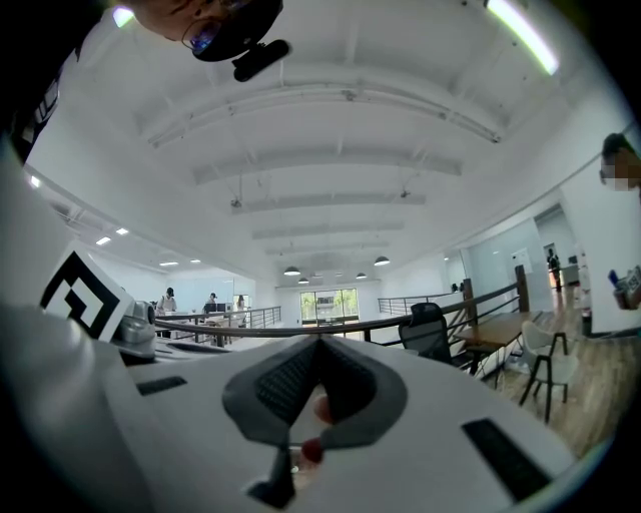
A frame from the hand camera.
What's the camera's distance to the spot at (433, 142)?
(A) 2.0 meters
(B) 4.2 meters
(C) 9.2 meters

A

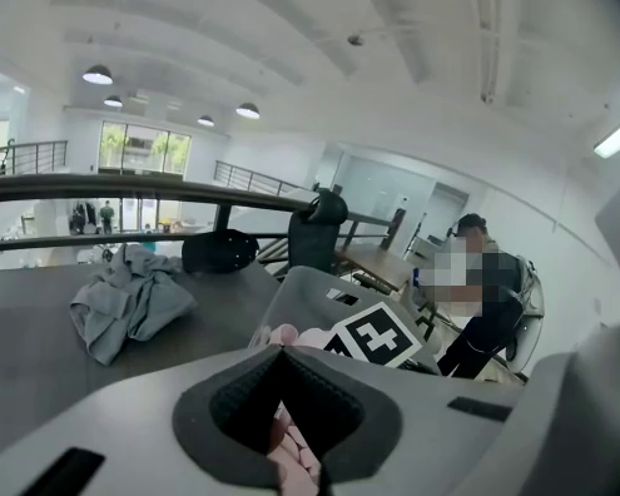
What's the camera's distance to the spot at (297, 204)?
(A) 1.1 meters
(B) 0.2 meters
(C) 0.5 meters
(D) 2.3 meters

A

